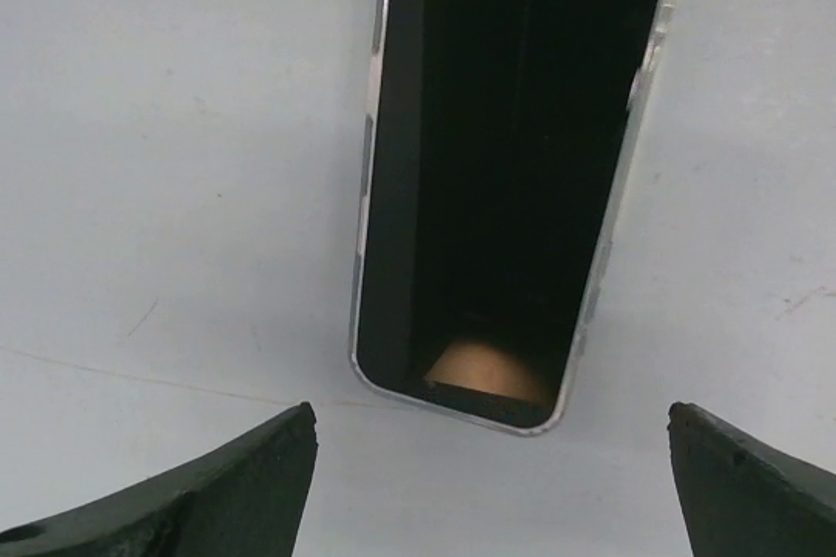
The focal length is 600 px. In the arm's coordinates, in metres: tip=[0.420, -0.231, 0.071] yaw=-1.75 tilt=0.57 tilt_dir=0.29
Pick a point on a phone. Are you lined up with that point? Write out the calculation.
Phone: pixel (512, 70)
Where the gripper would land: (530, 347)
Error right in the image ≈ -0.006 m
Error up in the image ≈ 0.079 m
Image right, in the arm's axes = (cos(yaw), sin(yaw)) = (cos(-1.75), sin(-1.75)) = (-0.178, -0.984)
Image up, in the arm's axes = (-sin(yaw), cos(yaw)) = (0.984, -0.178)
Move = error right × image right + error up × image up = -0.006 × (-0.178, -0.984) + 0.079 × (0.984, -0.178) = (0.079, -0.008) m
Target = tip + move = (0.420, -0.231) + (0.079, -0.008) = (0.499, -0.239) m
Length of the move = √(0.079² + (-0.008)²) = 0.079 m
Lined up (within 0.02 m)? 0.079 ≥ 0.02, so no
